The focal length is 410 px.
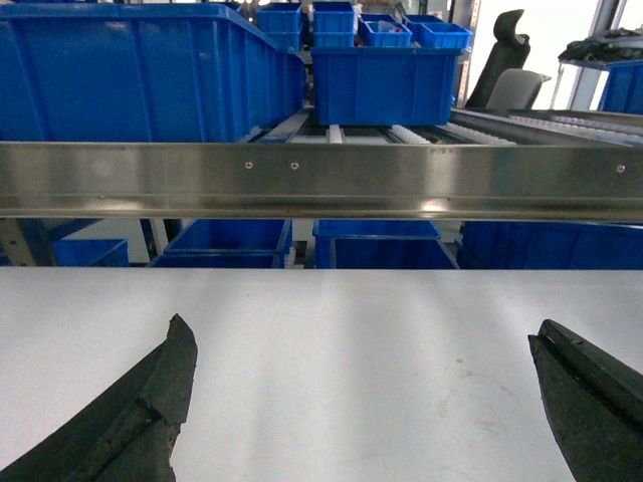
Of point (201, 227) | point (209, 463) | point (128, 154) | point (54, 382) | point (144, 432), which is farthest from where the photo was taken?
point (201, 227)

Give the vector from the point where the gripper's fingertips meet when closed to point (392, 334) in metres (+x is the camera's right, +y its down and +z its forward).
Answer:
(0.063, 0.077, 0.376)

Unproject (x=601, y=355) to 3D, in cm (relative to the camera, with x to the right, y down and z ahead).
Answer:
(5.5, 2.1, 8.1)

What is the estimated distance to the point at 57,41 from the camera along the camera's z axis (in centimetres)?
46.2

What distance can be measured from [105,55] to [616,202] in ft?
2.209

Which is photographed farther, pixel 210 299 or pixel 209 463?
pixel 210 299

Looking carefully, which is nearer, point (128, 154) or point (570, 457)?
point (570, 457)

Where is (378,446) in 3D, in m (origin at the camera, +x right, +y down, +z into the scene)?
(0.041, 0.172, 0.352)

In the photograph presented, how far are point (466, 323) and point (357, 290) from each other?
5.74 inches

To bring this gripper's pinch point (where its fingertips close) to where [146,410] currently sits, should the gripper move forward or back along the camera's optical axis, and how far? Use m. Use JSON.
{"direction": "back", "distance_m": 0.026}

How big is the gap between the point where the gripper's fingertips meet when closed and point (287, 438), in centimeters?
29.9

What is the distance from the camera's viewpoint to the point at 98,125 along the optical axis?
503 mm

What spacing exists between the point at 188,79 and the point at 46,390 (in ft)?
1.214

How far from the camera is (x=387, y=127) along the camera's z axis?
0.995 meters

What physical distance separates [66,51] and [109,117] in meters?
0.080

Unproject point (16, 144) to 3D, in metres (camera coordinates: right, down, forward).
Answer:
(-0.386, -0.131, 0.493)

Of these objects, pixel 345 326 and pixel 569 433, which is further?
pixel 345 326

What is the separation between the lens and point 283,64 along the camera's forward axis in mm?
913

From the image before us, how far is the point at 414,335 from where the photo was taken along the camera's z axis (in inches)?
18.70

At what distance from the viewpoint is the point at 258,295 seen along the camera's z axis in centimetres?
53.6

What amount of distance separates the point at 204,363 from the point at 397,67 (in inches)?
30.66

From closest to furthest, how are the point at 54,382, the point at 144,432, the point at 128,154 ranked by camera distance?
the point at 144,432 → the point at 54,382 → the point at 128,154

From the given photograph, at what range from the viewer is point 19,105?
0.492m

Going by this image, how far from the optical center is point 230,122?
51.9 centimetres

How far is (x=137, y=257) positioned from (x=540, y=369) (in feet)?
5.485

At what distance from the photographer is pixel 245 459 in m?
0.340

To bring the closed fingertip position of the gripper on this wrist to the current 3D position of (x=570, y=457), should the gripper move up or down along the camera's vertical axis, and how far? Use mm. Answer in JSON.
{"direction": "down", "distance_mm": 20}
